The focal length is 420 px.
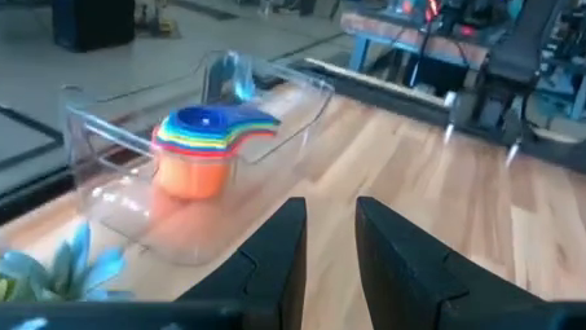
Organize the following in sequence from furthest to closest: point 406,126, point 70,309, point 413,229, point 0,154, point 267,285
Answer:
point 0,154, point 406,126, point 413,229, point 267,285, point 70,309

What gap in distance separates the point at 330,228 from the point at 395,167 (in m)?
0.18

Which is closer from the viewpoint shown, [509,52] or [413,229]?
[413,229]

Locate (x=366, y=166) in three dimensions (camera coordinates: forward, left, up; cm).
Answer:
(55.6, -9.8, -0.1)

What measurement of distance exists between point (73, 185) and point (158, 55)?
335.9 centimetres

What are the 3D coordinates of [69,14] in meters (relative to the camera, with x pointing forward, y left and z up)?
(3.091, 1.683, 1.129)

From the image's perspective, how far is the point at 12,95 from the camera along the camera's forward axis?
244.3 cm

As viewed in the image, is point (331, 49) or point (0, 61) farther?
point (331, 49)

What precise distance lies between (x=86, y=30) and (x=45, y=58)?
372mm

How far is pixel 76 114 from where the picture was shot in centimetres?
31.6

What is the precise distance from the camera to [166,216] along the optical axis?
0.39 metres

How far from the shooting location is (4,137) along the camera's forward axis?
6.720 feet

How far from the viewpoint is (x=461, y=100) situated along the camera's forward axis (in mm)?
777

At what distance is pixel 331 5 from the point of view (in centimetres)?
460.5

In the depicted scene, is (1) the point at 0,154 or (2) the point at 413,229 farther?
(1) the point at 0,154

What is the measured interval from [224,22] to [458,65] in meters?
3.38

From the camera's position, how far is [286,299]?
6.2cm

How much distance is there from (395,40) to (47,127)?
1.82m

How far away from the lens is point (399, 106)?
29.88 inches

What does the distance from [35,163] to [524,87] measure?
78.47 inches

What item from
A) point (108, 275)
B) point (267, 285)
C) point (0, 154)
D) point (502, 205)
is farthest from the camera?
point (0, 154)

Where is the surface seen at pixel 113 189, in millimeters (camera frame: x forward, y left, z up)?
(405, 173, -23)

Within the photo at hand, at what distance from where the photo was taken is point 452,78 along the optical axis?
5.681 ft
